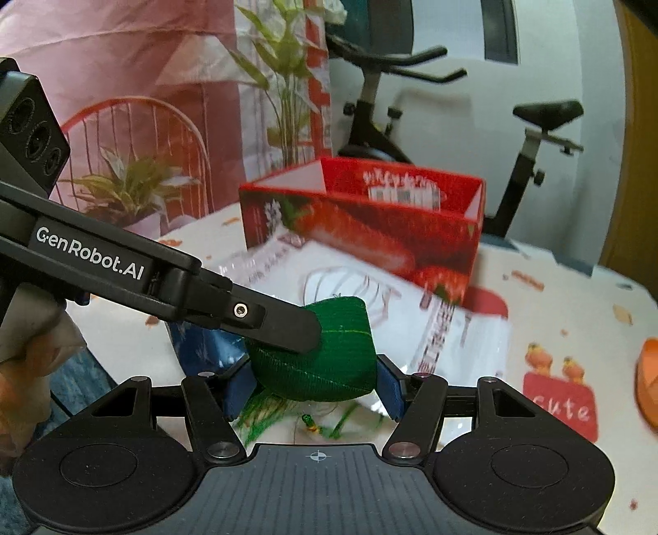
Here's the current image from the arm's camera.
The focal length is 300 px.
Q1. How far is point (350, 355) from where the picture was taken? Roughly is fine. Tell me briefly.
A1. 134mm or so.

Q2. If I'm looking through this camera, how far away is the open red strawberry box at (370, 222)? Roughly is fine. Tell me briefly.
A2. It's about 321mm away.

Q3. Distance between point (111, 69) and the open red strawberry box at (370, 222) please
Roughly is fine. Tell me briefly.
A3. The distance is about 539mm.

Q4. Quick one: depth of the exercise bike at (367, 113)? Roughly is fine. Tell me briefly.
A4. I'd estimate 965mm.

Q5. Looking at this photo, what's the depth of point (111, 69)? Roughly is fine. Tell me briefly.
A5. 356mm, roughly.

